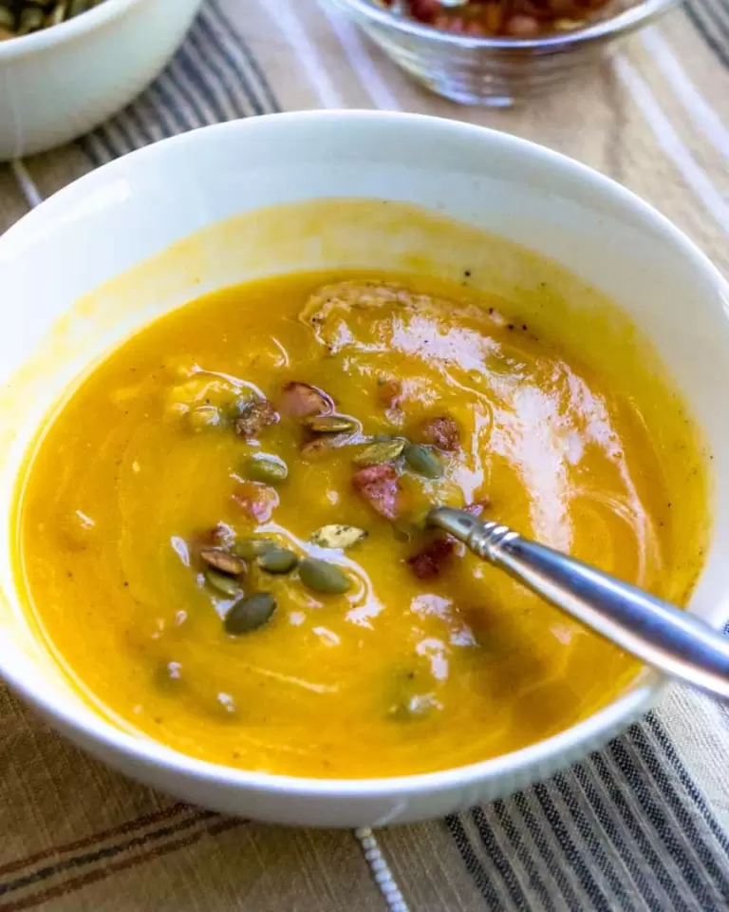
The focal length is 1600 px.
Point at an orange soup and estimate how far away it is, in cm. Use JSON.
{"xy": [326, 534], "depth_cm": 32.1}
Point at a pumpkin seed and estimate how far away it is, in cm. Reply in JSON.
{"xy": [338, 536], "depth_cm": 32.0}
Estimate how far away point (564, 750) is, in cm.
26.2
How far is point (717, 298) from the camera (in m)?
0.312
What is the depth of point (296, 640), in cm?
30.8
